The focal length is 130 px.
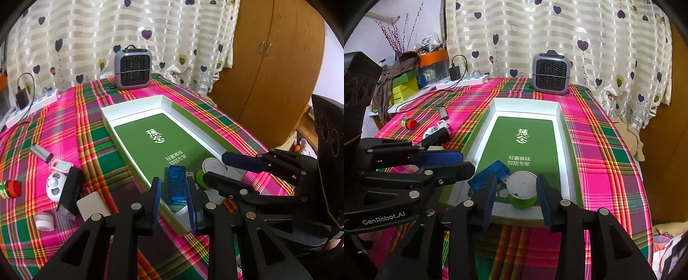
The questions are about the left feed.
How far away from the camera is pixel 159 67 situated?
0.72 m

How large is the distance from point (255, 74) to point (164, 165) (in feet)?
3.01

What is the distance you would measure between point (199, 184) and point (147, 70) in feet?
1.18

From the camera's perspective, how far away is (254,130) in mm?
842

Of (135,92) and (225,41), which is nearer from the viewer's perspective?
(135,92)

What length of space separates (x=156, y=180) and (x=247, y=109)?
3.181 feet

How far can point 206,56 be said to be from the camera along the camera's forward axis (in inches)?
29.31

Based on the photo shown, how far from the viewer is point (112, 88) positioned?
38.3cm

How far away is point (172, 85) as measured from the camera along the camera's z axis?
46.1 cm

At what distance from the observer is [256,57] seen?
605 mm

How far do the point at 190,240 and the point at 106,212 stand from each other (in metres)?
0.10

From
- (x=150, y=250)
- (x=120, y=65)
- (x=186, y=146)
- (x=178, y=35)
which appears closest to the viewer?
(x=150, y=250)

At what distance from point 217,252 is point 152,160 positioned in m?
0.16

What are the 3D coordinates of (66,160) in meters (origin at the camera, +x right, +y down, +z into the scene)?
(-0.174, 0.024, 0.169)

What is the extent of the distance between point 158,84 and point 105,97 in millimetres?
205

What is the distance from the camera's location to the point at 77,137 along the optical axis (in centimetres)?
20.7

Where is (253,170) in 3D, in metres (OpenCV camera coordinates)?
(0.097, 0.028, 0.135)

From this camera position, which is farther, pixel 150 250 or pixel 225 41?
pixel 225 41

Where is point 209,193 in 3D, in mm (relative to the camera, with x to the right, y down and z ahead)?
(52, 66, 170)

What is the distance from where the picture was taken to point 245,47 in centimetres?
63.2

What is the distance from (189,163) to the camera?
0.672 feet

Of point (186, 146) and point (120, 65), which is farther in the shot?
point (120, 65)

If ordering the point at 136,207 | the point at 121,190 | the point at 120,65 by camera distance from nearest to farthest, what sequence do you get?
the point at 136,207 → the point at 121,190 → the point at 120,65
